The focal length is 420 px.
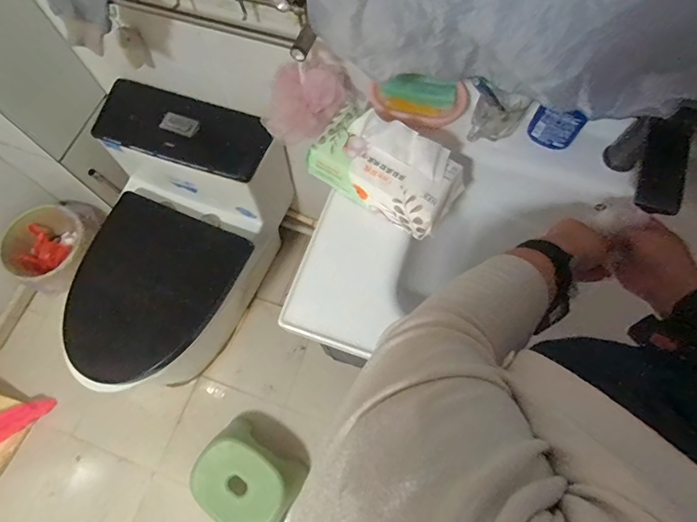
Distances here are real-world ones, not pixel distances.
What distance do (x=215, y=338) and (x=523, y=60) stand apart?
128.0 cm

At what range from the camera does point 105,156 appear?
1101mm

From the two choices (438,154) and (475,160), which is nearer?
(438,154)

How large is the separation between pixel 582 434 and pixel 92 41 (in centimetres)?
85.4

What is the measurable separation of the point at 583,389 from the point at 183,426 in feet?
4.557

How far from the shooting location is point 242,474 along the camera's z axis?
3.799ft

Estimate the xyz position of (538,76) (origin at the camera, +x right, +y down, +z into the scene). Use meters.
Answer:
(0.217, -0.211, 0.472)

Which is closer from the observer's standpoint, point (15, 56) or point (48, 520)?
point (15, 56)

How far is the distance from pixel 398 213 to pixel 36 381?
1558 millimetres

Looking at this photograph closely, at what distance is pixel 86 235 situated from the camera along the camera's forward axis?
1.341 meters

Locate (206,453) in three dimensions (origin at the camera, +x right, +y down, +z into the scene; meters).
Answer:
(-0.388, 0.522, 1.161)

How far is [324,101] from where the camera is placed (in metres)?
0.743

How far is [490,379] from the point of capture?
26.6cm

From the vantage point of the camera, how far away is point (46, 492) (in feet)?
4.375

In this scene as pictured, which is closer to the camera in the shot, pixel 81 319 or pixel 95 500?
pixel 81 319

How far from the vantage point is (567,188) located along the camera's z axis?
0.666m

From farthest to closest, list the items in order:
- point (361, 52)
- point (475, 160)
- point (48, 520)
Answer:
point (48, 520) > point (475, 160) > point (361, 52)

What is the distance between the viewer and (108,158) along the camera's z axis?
3.639ft

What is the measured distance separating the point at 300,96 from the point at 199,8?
0.822 feet

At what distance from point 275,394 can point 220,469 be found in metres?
0.310

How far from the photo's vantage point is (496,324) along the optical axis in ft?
1.142

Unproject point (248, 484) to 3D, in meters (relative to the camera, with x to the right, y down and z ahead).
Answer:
(-0.271, 0.600, 1.154)

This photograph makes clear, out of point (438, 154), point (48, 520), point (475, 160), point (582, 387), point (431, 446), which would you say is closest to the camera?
point (431, 446)
